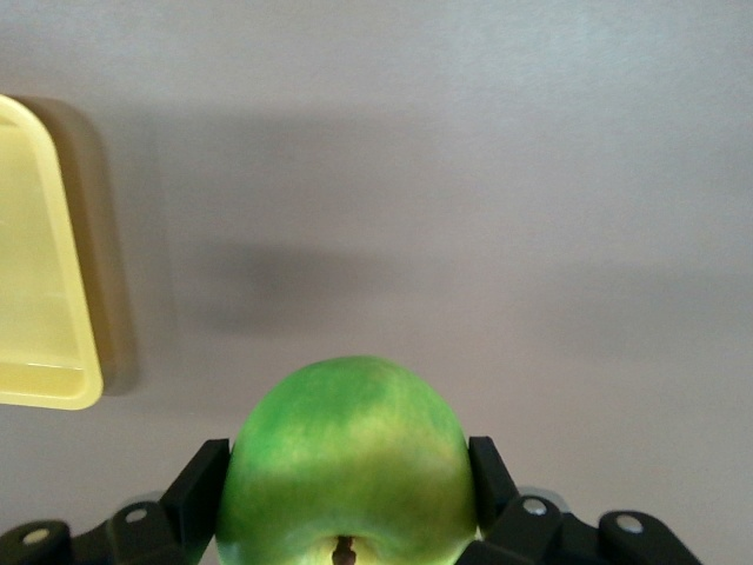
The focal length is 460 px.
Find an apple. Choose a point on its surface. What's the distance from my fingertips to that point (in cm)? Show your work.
Where the fingertips would meet: at (349, 450), depth ≈ 16.4 cm
Apple: at (348, 471), depth ≈ 11.8 cm
Ahead = object depth − fingertip depth = 11.8 − 16.4 = -4.6 cm
Right of the fingertips ≈ 0.3 cm
Down from the fingertips ≈ -1.1 cm
Total distance = √(ahead² + right² + down²) = √((-4.6)² + 0.3² + (-1.1)²) = 4.7 cm
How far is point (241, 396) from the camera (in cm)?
42.5
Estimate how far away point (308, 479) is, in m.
0.117
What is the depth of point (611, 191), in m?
0.331
